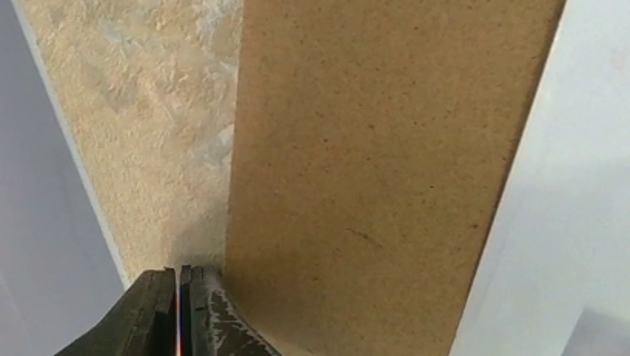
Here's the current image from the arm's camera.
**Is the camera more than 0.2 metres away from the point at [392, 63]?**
No.

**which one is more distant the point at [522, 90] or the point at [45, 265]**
point at [45, 265]

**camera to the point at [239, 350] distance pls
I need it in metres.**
0.093

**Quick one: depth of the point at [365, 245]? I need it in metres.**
0.124

